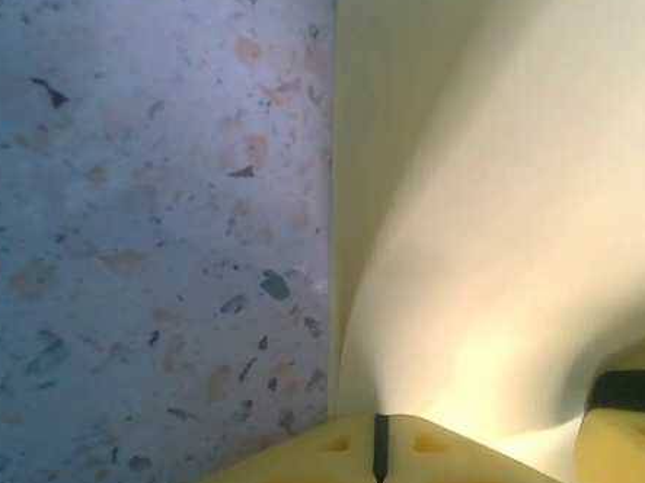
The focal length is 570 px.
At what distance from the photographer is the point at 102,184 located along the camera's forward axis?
62mm

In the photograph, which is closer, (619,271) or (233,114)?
(233,114)

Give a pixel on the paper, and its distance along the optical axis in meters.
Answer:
[564, 150], 0.098 meters

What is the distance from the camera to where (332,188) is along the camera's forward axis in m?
0.076

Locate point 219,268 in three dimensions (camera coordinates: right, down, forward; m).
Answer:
(-0.013, 0.003, 0.071)

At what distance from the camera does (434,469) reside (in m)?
0.071

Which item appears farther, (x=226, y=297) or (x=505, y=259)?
(x=505, y=259)

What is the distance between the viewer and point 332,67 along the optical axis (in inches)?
2.79

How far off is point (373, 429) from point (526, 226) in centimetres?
4.5

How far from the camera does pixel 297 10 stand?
2.62 inches

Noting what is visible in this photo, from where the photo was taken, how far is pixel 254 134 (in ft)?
0.224

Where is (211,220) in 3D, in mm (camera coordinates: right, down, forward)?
(-13, -3, 69)

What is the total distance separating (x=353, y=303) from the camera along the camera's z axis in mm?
84

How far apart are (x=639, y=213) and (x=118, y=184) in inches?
4.12

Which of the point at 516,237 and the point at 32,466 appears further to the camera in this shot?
the point at 516,237

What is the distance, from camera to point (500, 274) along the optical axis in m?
0.099

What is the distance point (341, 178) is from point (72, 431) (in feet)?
0.146

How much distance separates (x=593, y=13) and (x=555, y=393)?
0.078 meters
